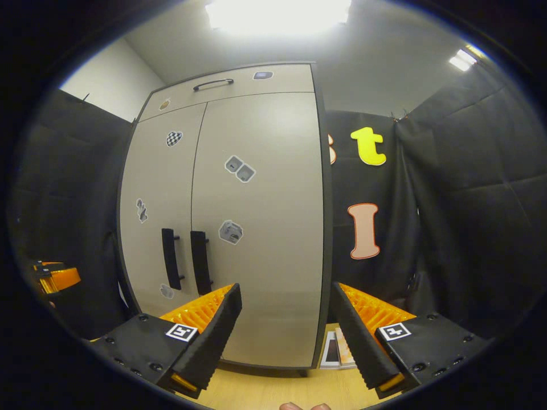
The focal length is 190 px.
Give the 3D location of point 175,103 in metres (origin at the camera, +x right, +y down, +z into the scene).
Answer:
(-0.290, -0.333, 0.399)

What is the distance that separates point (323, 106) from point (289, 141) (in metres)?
0.119

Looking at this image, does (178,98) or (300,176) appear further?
(178,98)

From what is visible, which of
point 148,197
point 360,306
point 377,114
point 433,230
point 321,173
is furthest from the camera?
point 377,114

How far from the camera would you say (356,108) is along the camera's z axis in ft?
2.898

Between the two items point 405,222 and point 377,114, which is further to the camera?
point 377,114

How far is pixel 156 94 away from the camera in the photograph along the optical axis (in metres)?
0.409

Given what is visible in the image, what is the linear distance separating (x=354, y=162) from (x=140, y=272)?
1.038 meters

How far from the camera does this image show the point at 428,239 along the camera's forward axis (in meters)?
0.557

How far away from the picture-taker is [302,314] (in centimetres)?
30.3

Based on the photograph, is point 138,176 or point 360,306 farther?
point 138,176

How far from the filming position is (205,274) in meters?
0.307

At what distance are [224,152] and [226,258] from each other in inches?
9.33

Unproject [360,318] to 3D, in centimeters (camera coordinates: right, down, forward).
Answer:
(5.1, 7.7, 8.0)

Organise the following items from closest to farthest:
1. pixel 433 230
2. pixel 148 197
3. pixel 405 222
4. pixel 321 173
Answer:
1. pixel 321 173
2. pixel 148 197
3. pixel 433 230
4. pixel 405 222

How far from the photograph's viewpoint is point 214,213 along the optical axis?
34.4 cm

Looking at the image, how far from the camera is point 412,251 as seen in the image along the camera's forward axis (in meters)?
0.634

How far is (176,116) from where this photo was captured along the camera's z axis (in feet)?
1.284

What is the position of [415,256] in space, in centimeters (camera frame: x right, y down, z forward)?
(65.0, 26.8, 62.4)

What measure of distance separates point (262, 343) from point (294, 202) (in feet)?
1.248

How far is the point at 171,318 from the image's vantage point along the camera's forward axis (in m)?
0.079

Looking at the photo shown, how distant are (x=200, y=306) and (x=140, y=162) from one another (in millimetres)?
489

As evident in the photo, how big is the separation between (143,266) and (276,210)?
0.396 meters
